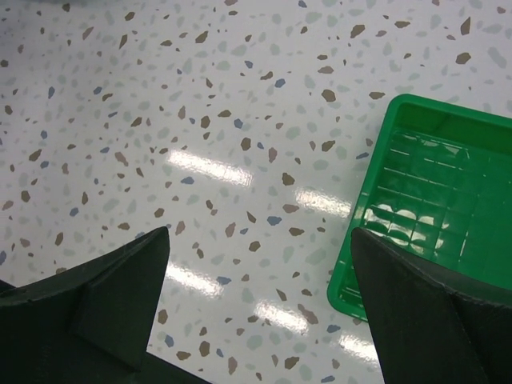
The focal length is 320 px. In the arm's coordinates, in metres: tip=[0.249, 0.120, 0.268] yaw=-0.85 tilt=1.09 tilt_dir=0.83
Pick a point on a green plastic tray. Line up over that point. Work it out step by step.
Green plastic tray: at (436, 194)
Where the gripper would land: (303, 252)
Error right in the picture ≈ 0.164 m
Error up in the picture ≈ 0.068 m
Picture right, in the arm's axes = (cos(yaw), sin(yaw)) = (cos(-0.85), sin(-0.85)) = (0.660, -0.751)
Picture up, in the arm's axes = (-sin(yaw), cos(yaw)) = (0.751, 0.660)
Move = error right × picture right + error up × picture up = 0.164 × (0.660, -0.751) + 0.068 × (0.751, 0.660) = (0.159, -0.078) m
Target = tip + move = (0.249, 0.120) + (0.159, -0.078) = (0.408, 0.042) m
Length of the move = √(0.159² + (-0.078)²) = 0.177 m
Already lined up (within 0.02 m)? 0.177 ≥ 0.02, so no
